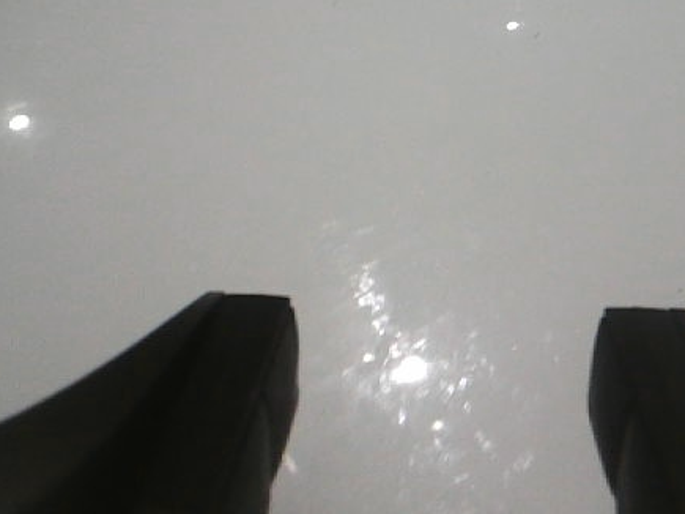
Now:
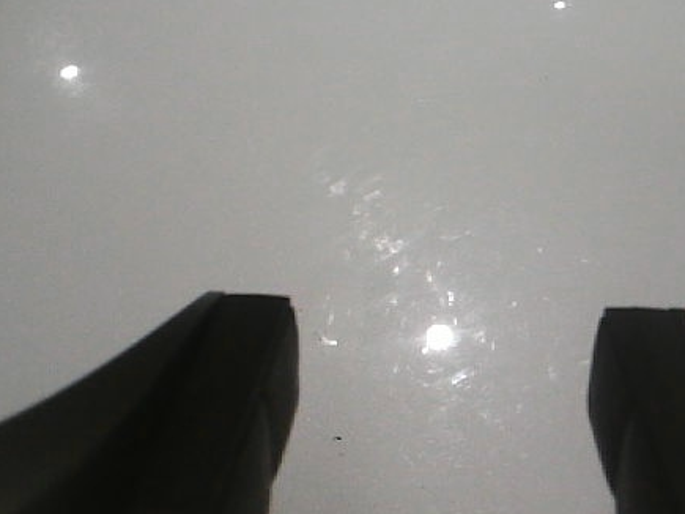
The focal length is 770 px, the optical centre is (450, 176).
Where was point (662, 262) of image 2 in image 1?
hidden
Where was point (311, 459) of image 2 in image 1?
out of view
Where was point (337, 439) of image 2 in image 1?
out of view
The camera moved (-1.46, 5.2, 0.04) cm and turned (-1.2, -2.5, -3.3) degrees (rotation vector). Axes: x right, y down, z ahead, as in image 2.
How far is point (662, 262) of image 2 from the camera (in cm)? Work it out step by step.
Same point in image 1: hidden, so can't triangulate
Estimated depth ≈ 38.8 cm
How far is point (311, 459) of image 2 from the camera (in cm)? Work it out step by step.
Same point in image 1: out of view, so can't triangulate
Estimated depth ≈ 33.9 cm
